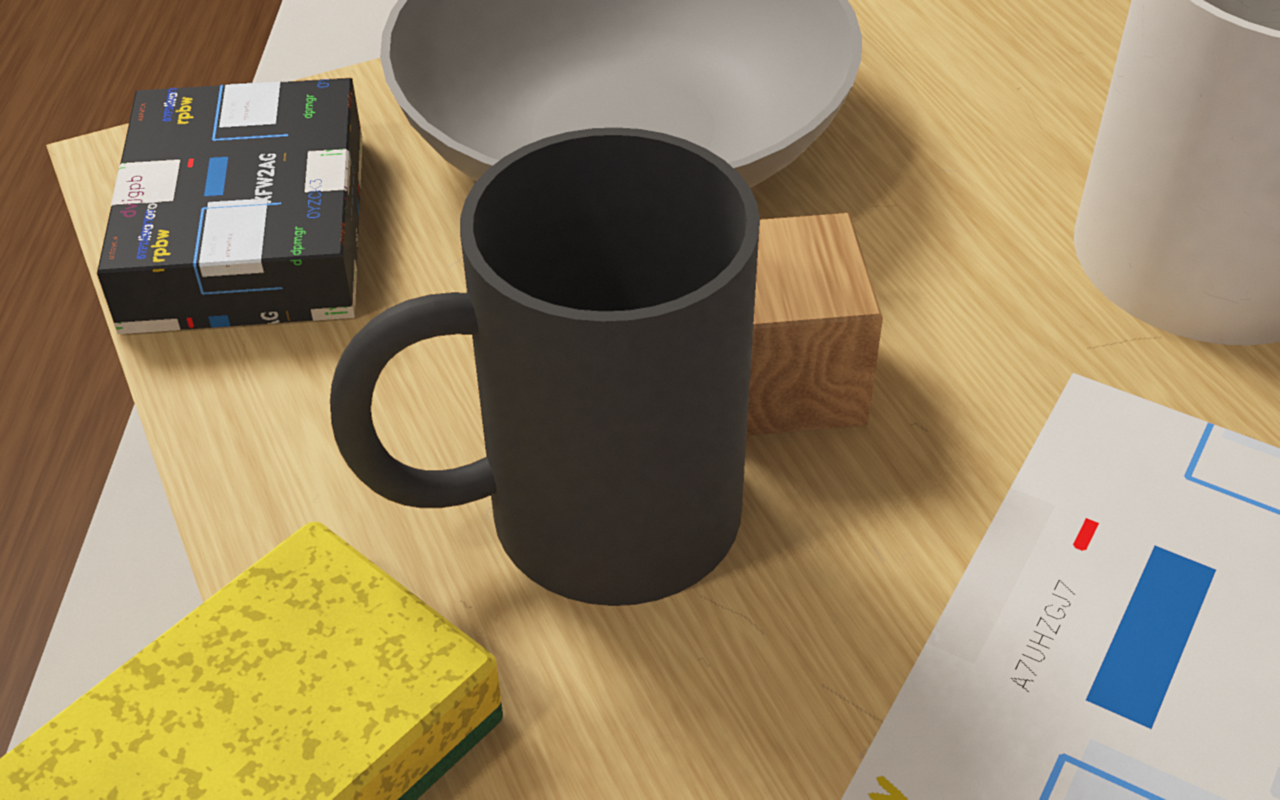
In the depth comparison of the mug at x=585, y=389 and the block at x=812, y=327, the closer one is the mug.
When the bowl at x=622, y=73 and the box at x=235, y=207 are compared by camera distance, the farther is the bowl.
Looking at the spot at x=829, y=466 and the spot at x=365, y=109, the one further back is the spot at x=365, y=109.
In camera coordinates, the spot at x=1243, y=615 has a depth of 40.4 cm.
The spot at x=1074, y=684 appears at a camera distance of 39.0 cm.
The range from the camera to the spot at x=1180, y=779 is 37.2 cm.
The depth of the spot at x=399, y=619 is 37.4 cm.
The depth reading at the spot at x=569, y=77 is 56.3 cm.
